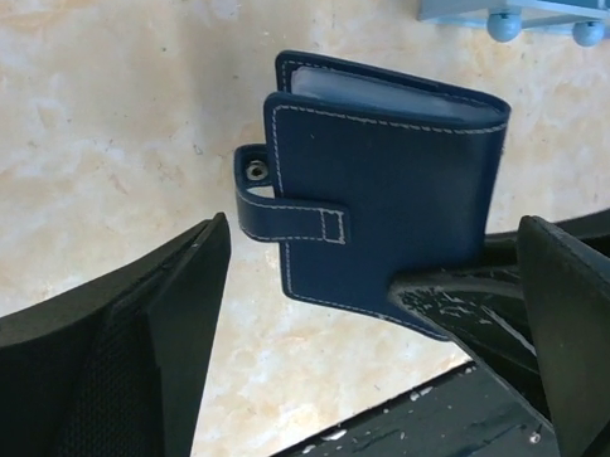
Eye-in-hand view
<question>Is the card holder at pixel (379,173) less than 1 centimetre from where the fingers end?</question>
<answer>no</answer>
